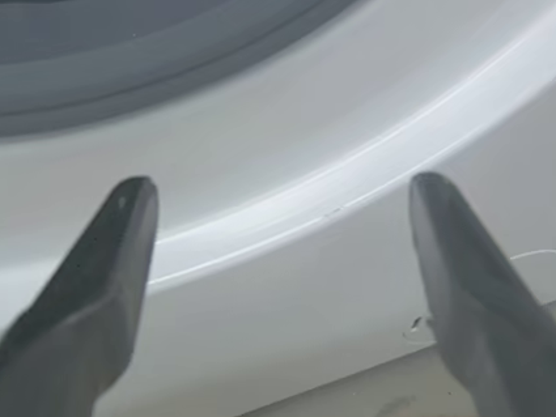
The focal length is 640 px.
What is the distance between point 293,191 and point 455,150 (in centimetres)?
7.0

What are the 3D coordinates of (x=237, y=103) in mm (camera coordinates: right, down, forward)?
(-16, -38, 237)

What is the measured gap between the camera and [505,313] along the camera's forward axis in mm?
79

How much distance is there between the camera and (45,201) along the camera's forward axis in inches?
9.73

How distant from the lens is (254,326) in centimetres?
34.1

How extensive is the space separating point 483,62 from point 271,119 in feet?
0.291

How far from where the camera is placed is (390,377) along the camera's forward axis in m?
0.479

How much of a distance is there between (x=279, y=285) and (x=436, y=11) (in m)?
0.147

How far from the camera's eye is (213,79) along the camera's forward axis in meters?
0.224

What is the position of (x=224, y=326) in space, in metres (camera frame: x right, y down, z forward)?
(-0.027, 0.058, 0.330)

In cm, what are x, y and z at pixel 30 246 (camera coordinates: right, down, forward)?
(-9.8, 1.5, 26.1)

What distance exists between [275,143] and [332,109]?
2.7cm

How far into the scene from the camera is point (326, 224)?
0.281 meters

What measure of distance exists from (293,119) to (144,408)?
0.214 metres

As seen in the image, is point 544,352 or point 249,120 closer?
point 544,352

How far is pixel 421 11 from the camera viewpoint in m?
0.228

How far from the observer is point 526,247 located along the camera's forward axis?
0.369 metres

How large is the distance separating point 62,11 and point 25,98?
1.52 inches

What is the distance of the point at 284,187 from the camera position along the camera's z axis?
27.8 centimetres
